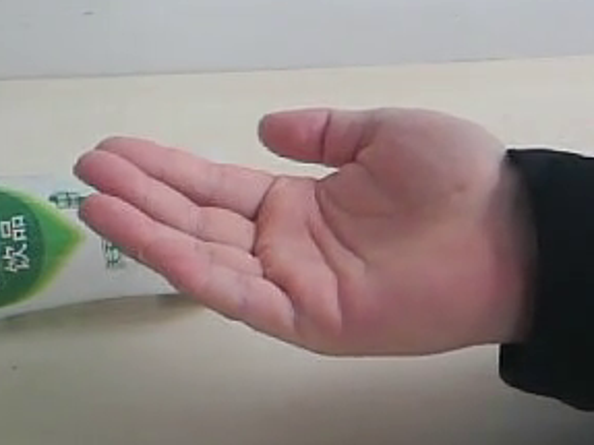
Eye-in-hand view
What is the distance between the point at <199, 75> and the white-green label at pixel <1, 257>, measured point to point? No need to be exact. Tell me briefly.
My estimate is 12 in.
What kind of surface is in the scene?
It is a plain, pale cream surface.
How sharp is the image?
Somewhat soft and low resolution.
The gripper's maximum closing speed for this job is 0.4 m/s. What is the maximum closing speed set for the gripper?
The maximum closing speed is set to 0.4 m/s.
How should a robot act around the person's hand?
Move slowly and avoid pinching it.
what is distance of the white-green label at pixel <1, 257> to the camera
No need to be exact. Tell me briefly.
Close to 17 in.
